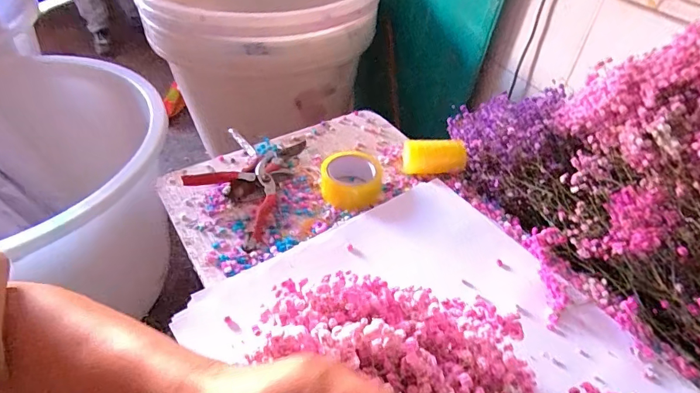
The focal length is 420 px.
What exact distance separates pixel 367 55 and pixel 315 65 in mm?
311

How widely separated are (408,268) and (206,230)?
0.322 meters

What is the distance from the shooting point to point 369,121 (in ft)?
3.015

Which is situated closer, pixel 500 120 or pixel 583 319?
pixel 583 319

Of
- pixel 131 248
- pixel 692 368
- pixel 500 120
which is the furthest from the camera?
pixel 131 248

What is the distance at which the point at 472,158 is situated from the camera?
75.0cm

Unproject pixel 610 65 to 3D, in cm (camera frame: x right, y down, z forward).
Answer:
(43.9, -22.0, 71.2)

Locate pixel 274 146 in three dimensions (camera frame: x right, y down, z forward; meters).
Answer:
(-0.148, -0.098, 0.826)

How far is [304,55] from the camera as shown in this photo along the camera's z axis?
114.6cm

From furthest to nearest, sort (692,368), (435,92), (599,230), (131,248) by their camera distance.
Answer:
1. (435,92)
2. (131,248)
3. (599,230)
4. (692,368)

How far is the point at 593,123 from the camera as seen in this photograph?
67.5cm

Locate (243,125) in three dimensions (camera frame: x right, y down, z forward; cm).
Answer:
(-32.2, -21.6, 128.3)

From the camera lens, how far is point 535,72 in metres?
1.069

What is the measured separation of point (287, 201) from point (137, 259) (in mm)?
434

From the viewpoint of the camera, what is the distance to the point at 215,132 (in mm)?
1274

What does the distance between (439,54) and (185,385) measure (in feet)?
4.003

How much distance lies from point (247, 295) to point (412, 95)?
100.8cm

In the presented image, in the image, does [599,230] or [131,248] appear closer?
[599,230]

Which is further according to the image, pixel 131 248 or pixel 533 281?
pixel 131 248

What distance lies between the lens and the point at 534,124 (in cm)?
74.1

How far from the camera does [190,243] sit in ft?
2.133

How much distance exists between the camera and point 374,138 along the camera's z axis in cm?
87.3

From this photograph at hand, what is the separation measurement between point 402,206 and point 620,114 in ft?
1.106
